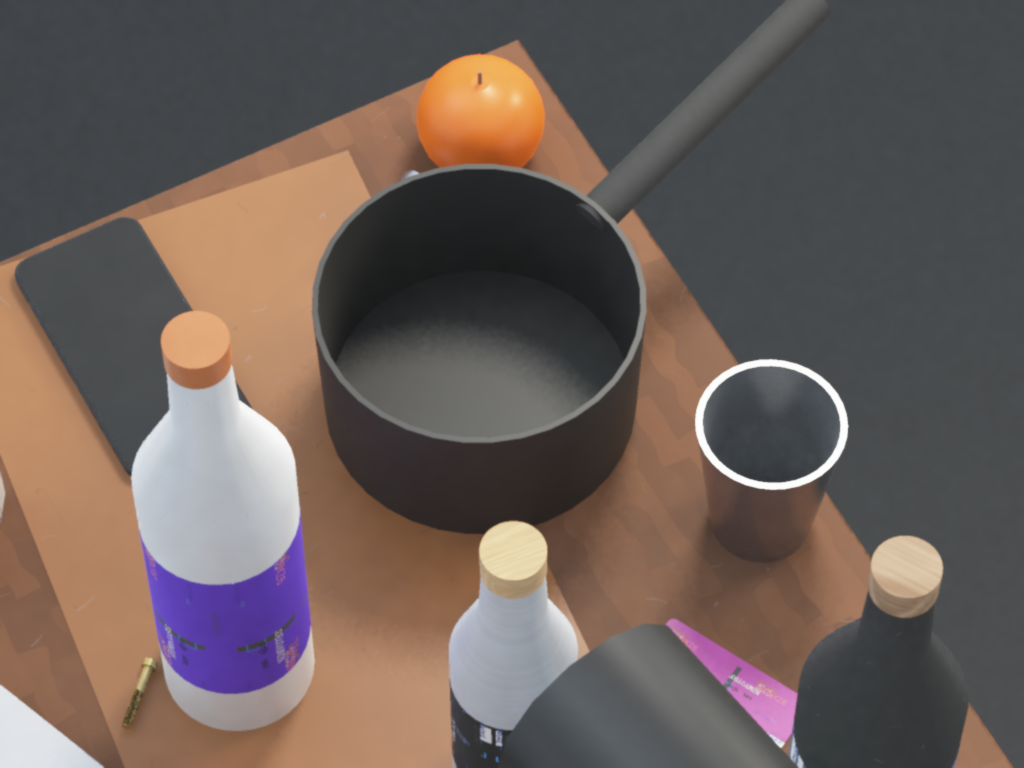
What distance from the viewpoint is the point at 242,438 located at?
1.65m

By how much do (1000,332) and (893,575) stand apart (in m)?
1.54

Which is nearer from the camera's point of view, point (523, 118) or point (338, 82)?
point (523, 118)

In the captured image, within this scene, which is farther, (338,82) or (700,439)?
(338,82)

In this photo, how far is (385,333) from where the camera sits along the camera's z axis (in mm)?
1949

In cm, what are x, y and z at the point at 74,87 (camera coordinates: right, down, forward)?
(-38.1, -25.8, 317.9)

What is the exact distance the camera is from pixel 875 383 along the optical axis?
3.02 m

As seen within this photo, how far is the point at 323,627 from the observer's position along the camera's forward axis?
1.86 m

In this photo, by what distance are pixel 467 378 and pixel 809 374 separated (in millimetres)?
202

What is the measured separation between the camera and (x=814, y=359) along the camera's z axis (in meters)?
3.03

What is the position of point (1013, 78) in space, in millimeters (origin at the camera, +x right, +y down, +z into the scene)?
(437, -266, 3183)

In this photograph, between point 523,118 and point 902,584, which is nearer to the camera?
point 902,584

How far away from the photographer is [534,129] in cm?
197.4

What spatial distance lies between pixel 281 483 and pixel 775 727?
12.15 inches

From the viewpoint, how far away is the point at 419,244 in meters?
1.94

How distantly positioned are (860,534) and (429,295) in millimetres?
1042

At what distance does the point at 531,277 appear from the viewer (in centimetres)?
196.7
